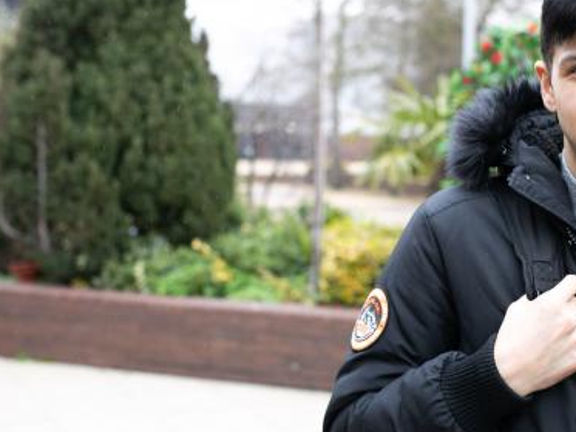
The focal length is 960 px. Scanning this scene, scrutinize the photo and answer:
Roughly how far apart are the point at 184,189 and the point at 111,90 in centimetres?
102

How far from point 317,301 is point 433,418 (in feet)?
18.8

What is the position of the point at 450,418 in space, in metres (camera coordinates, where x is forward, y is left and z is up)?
(1.40, -0.24, -0.30)

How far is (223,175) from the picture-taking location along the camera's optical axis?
28.7 feet

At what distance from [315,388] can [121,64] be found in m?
3.29

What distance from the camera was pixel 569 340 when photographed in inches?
55.4

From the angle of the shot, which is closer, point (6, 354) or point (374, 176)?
point (6, 354)

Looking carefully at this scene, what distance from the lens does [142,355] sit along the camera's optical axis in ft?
23.9

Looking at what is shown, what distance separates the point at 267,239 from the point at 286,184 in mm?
4553

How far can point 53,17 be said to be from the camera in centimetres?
821

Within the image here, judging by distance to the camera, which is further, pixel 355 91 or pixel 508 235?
pixel 355 91

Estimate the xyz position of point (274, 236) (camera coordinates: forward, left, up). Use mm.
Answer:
(8562, 120, -185)

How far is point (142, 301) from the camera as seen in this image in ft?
23.9

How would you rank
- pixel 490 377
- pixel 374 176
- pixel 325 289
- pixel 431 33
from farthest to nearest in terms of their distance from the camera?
pixel 431 33 > pixel 374 176 > pixel 325 289 > pixel 490 377

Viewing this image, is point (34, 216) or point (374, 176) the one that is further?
point (374, 176)

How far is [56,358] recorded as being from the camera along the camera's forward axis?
25.0ft

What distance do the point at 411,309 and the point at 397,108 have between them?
18.8 m

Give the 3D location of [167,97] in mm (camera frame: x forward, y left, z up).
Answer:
(8300, 1017, 1004)

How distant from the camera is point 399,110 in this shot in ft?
65.1

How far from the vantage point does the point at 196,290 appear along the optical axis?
7693 millimetres

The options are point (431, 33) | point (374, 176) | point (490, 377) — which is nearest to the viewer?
point (490, 377)

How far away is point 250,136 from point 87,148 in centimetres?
340

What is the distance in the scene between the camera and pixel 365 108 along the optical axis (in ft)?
97.9
